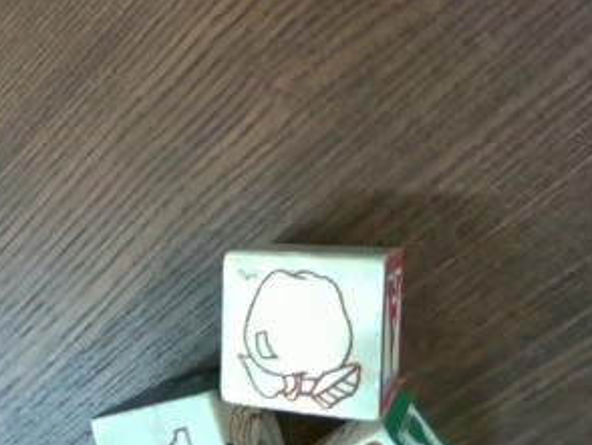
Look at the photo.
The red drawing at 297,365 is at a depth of 119 mm.
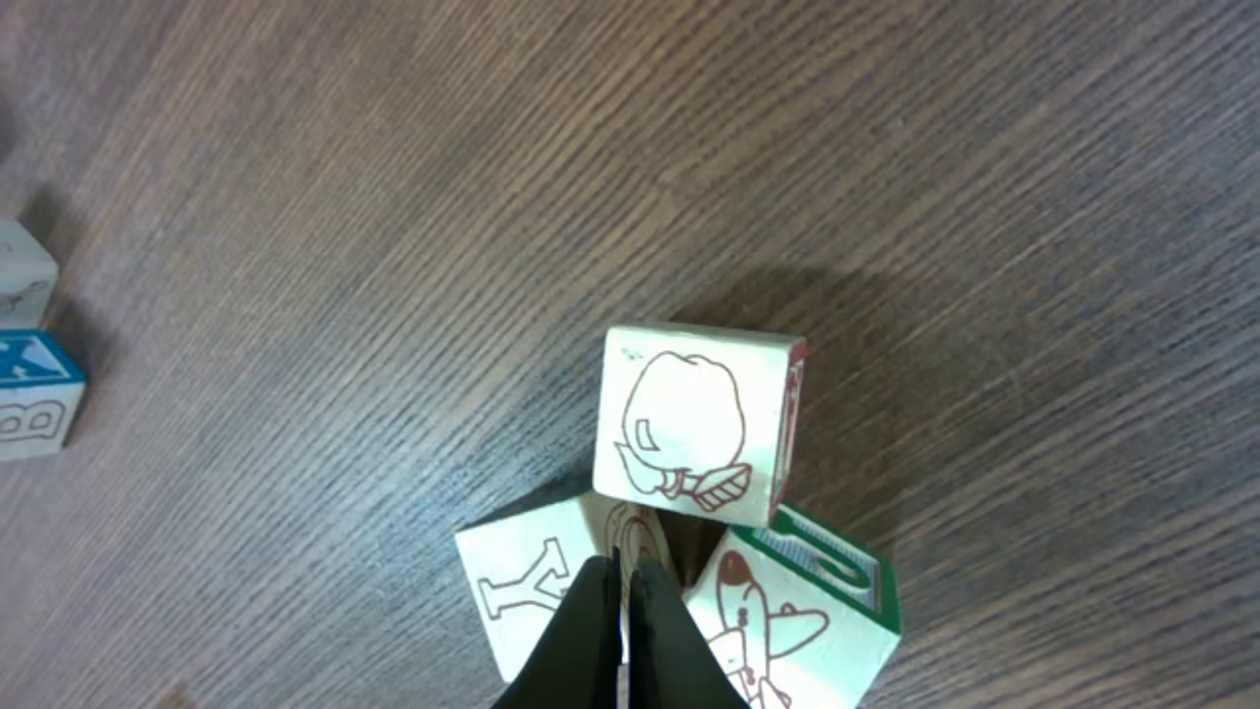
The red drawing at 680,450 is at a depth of 103 mm.
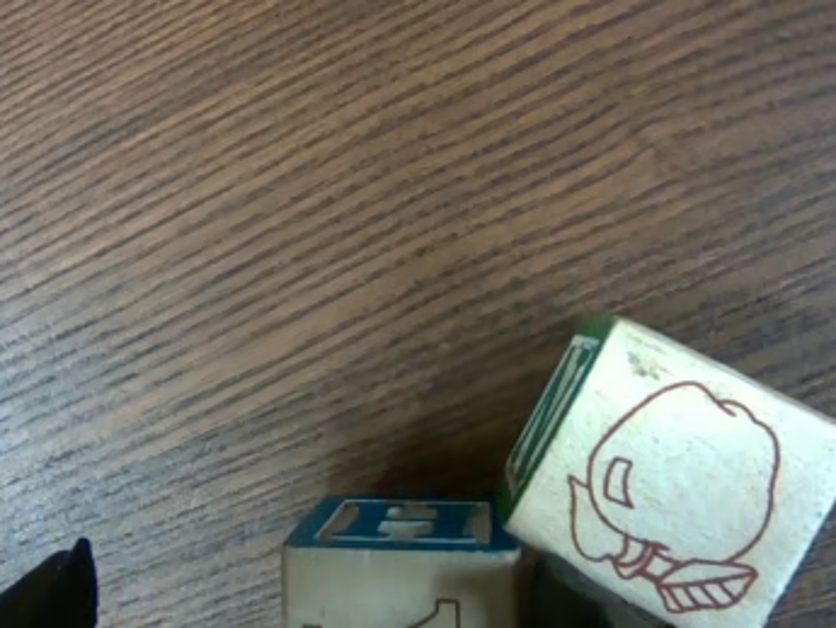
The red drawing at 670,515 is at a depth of 90 mm.
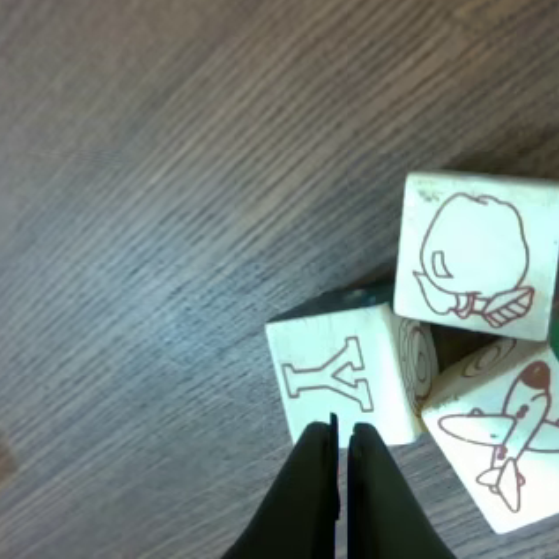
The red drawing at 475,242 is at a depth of 108 mm.
